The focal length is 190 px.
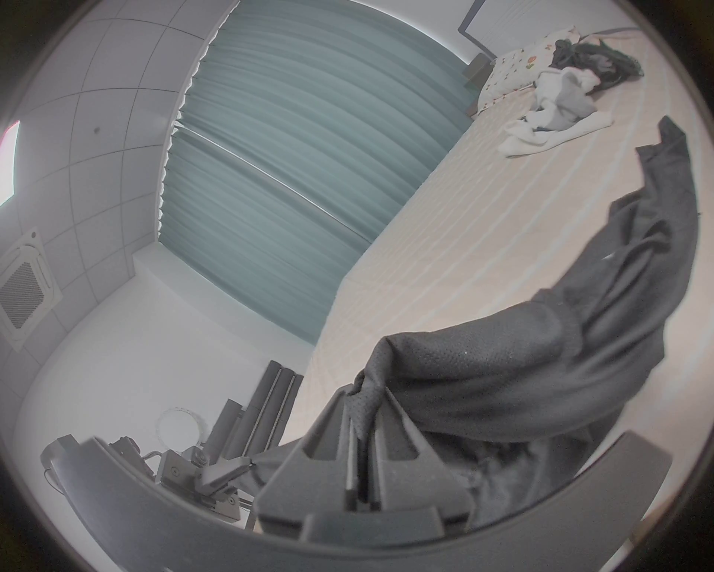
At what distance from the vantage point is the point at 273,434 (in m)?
1.533

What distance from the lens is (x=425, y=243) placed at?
582mm

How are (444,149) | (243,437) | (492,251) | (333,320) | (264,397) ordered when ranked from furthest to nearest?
(264,397)
(243,437)
(444,149)
(333,320)
(492,251)

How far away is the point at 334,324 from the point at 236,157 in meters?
1.747

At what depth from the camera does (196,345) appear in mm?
1780

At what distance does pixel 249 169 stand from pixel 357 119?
1034mm

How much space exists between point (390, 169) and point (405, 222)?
2.391ft

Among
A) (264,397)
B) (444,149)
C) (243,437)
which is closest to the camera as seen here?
(444,149)

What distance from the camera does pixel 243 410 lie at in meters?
1.583

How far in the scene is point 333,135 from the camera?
1.258m

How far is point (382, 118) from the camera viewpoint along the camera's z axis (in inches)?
45.31

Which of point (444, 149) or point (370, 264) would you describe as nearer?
point (370, 264)

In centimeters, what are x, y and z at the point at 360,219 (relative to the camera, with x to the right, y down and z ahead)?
(3.2, -57.6, 160.7)

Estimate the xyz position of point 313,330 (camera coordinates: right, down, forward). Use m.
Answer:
(-0.563, 0.579, 2.448)

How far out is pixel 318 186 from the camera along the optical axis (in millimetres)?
1492

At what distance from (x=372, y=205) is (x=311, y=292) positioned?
1.129m

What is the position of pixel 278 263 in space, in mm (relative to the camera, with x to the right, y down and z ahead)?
(-825, -238, 1954)

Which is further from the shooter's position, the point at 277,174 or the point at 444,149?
the point at 277,174

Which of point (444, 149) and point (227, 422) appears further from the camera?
point (227, 422)

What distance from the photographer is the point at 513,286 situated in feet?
0.745

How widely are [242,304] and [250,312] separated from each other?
0.513 ft

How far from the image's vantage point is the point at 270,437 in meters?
1.496

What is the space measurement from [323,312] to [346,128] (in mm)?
1849
